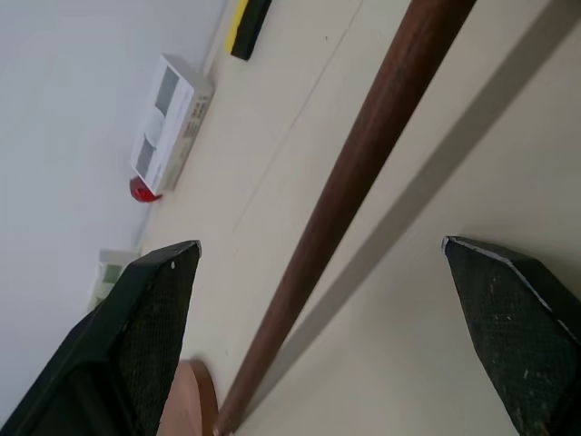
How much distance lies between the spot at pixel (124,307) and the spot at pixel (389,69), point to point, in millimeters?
71 millimeters
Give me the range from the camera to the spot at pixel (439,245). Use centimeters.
10.3 centimeters
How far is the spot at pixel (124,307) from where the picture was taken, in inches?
2.4 inches
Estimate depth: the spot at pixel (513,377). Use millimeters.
70 millimeters
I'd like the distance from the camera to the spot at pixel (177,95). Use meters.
0.447 meters
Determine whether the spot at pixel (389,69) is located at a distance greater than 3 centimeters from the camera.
yes
